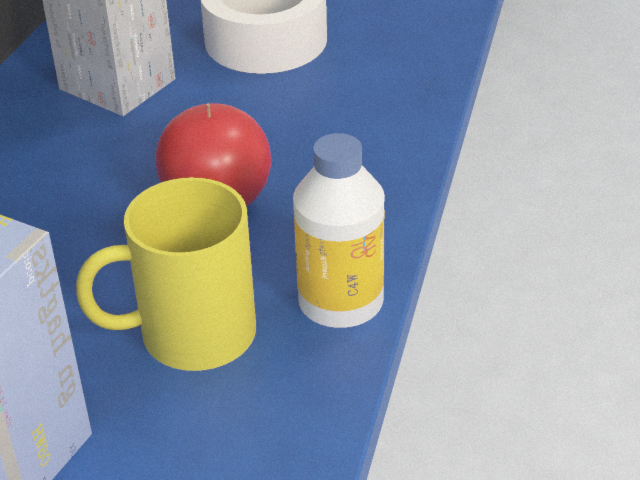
Let me know the depth of the bottle at pixel (x=339, y=236). Tell me briefly.
80.1 centimetres.
Find the depth of point (x=141, y=59). Tell me briefly.
Looks like 103.8 centimetres.
What is the true 3D distance from point (x=178, y=12) to point (x=337, y=247)? Answer in a sentence.
It comes to 44.4 centimetres.
What depth does the camera see the mug at pixel (x=183, y=288) at? Answer in a sentence.
That's 78.0 centimetres.
